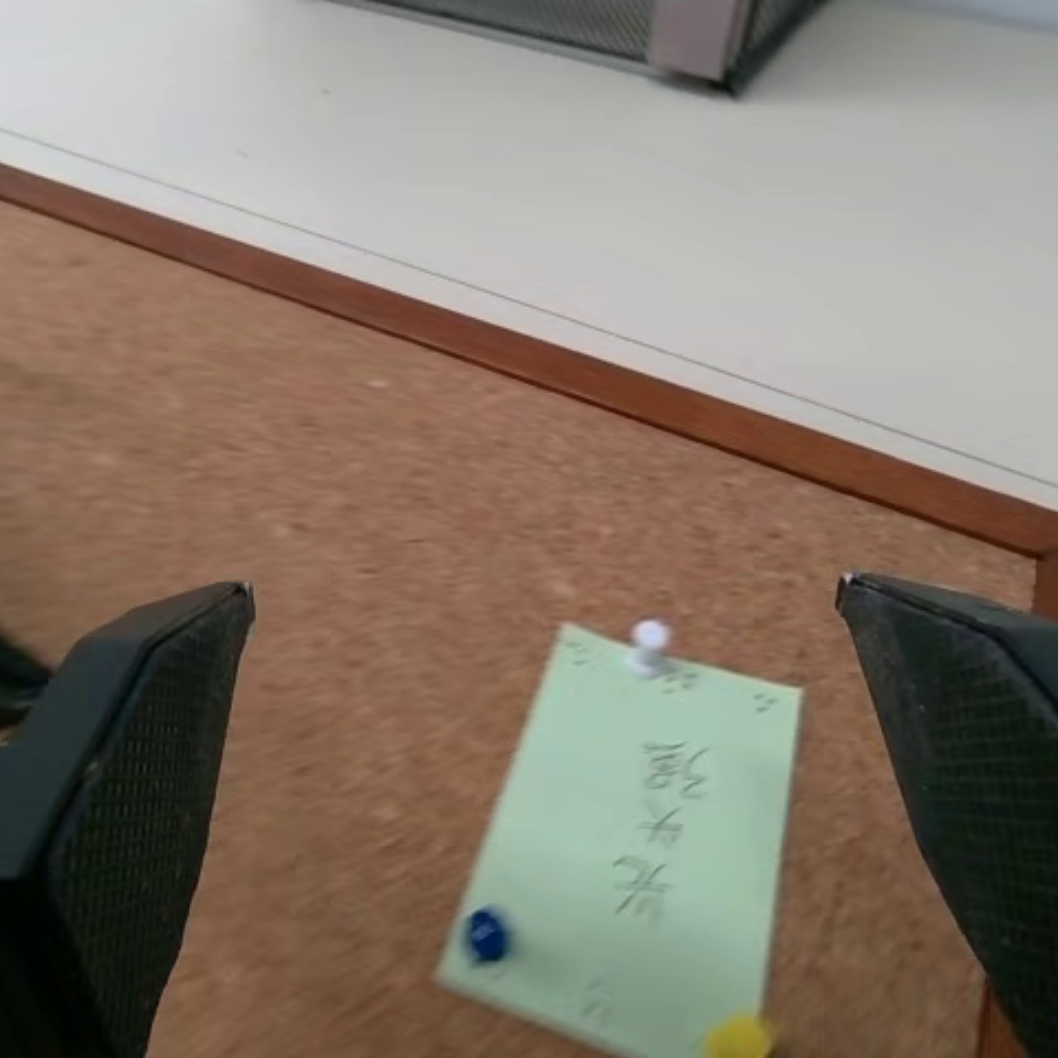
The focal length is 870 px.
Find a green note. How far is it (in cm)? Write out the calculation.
Location: (631, 854)
Edge pixels: (501, 802), (775, 893)
Size in the image = sqrt((775 - 501)^2 + (893 - 802)^2) = 289 px
Physical size ≈ 5.0 cm
Depth = focal length * physical size / size in the image = 870 * 5.0 / 289 = 15.1 cm
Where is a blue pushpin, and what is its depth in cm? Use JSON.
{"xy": [488, 937], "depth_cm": 14.1}
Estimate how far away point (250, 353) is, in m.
0.25
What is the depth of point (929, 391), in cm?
25.8
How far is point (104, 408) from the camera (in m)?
0.23
